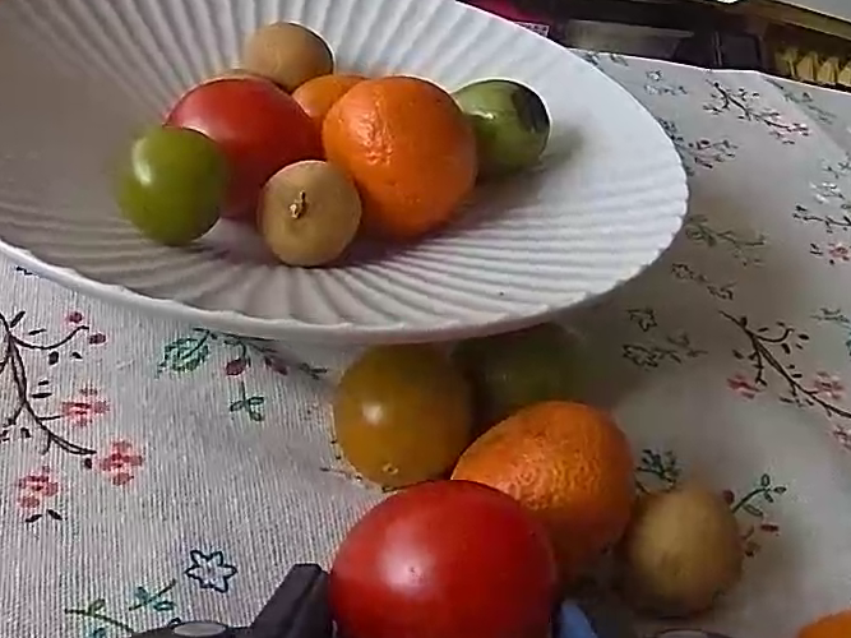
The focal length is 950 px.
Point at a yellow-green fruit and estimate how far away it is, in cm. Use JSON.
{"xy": [403, 412], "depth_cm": 18.6}
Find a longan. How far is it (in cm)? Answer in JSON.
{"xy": [681, 549], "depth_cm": 17.3}
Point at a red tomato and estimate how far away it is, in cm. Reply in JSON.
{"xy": [443, 591], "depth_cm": 14.0}
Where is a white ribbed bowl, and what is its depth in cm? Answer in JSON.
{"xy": [22, 100], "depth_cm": 23.4}
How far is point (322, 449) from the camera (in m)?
0.200
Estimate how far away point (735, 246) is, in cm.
31.3
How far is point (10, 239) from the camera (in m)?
0.168
